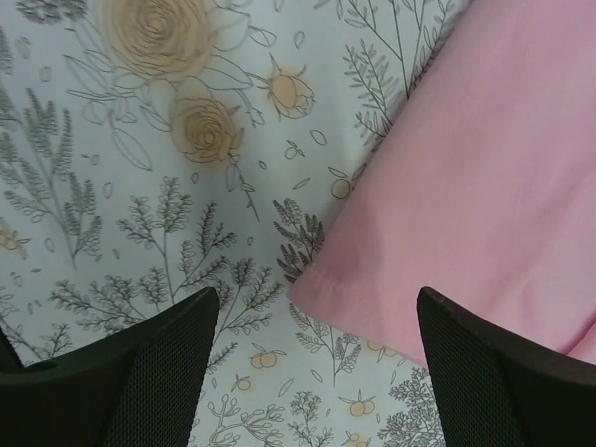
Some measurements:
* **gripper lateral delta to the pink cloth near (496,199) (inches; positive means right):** 3.5
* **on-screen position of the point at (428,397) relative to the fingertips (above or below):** below
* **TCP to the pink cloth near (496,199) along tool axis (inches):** 2.4
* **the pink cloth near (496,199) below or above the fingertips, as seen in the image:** above
